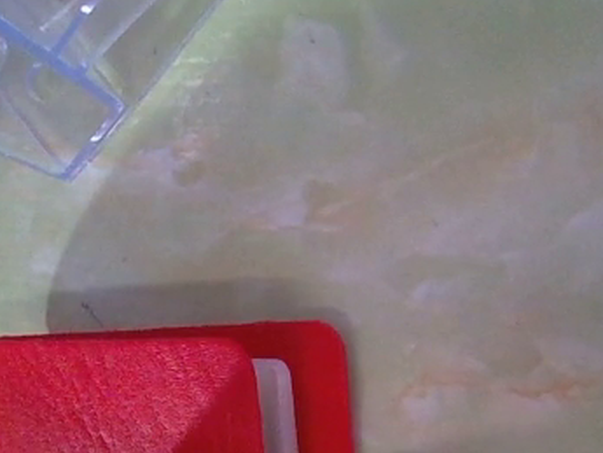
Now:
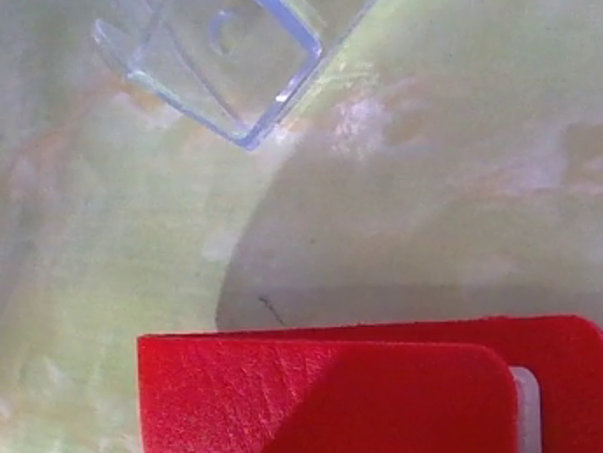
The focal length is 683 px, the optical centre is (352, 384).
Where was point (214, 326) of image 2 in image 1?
[44, 328]
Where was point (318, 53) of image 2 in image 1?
[120, 109]
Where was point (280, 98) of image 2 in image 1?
[93, 139]
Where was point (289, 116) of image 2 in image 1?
[99, 156]
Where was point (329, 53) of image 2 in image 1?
[130, 109]
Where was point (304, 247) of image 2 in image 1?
[117, 264]
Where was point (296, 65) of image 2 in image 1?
[103, 115]
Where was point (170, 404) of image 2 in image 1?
[7, 396]
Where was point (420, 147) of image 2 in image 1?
[203, 190]
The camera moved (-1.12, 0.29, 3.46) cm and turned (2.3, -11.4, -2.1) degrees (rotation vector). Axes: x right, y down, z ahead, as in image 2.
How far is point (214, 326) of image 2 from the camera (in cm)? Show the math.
Same point in image 1: (44, 328)
Lens distortion: small
With the camera's turn undone = (44, 328) rotated by (-2.3, 11.4, 2.1) degrees = (198, 350)
Disparity in y = 350 − 326 = 24 px
Pixels from centre = 350 − 384 = -34 px
Depth = (focal length × move down − pixels from centre × move ahead) ÷ disparity = (683 × 0.29 − (-34) × 3.46) ÷ 24 = (198.07 − (-117.64)) ÷ 24 = 315.71 ÷ 24 = 13.2 cm
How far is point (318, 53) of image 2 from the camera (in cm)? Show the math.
Same point in image 1: (120, 109)
Lens distortion: small
With the camera's turn undone = (120, 109) rotated by (-2.3, 11.4, 2.1) degrees = (275, 146)
Disparity in y = 146 − 53 = 93 px
Pixels from centre = 146 − 384 = -238 px
Depth = (focal length × move down − pixels from centre × move ahead) ÷ disparity = (683 × 0.29 − (-238) × 3.46) ÷ 93 = (198.07 − (-823.48)) ÷ 93 = 1021.55 ÷ 93 = 11.0 cm
